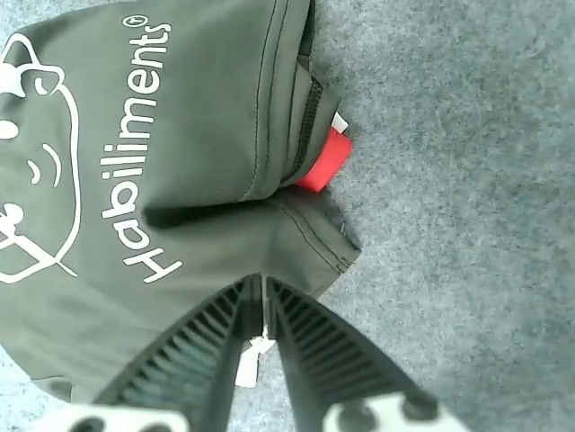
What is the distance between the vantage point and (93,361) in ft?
0.813

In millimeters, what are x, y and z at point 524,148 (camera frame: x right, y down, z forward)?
(139, -39, 237)

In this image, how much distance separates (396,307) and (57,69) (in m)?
0.229

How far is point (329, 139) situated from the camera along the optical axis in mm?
225

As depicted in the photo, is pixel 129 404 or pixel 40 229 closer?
pixel 129 404

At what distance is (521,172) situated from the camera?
0.238 meters

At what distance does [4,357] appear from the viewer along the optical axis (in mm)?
302

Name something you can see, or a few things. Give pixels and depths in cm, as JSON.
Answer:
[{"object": "dark grey shirt", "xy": [181, 118], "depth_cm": 17.8}]

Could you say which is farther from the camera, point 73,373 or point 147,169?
point 73,373

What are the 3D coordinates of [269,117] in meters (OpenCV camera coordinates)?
(-0.008, -0.049, 0.199)

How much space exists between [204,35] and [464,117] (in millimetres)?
154

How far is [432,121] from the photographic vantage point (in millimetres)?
242

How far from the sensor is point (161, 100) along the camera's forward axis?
178 mm

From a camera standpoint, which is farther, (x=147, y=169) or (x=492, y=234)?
(x=492, y=234)

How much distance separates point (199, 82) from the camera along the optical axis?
18.7 centimetres

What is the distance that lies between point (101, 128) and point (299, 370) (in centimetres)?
13.8

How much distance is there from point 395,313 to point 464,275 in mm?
48

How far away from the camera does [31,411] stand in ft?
0.995
